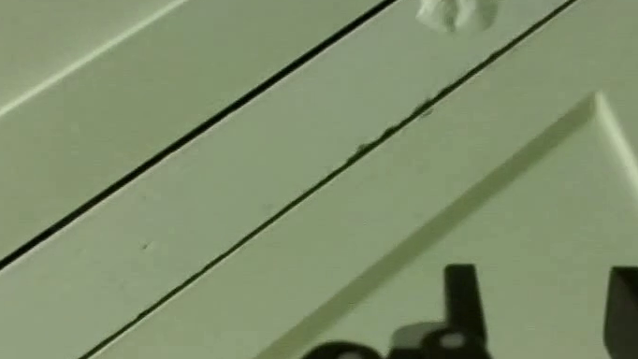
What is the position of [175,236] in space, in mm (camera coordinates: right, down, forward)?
(-59, 24, 299)

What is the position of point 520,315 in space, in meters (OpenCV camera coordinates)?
(0.100, 0.068, 0.329)

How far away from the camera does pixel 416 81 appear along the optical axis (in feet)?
1.045

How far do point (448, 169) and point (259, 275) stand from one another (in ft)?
0.328

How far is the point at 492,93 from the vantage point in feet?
1.061

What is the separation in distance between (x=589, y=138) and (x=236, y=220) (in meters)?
0.178

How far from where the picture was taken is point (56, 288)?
11.33 inches

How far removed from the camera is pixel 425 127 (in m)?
0.318

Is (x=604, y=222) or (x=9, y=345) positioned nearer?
(x=9, y=345)

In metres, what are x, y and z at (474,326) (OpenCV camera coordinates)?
(0.031, 0.029, 0.131)

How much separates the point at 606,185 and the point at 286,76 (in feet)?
0.556

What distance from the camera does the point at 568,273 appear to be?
33.4 cm

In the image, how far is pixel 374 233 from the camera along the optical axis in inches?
12.38

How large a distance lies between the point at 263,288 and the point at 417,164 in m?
0.090

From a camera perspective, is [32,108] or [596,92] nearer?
[32,108]

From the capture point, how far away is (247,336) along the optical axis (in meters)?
0.304

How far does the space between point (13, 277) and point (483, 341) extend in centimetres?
21.7

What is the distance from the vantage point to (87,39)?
0.954 ft

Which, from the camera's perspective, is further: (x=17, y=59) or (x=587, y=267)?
(x=587, y=267)

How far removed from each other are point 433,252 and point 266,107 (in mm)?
101

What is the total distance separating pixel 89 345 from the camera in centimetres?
29.1
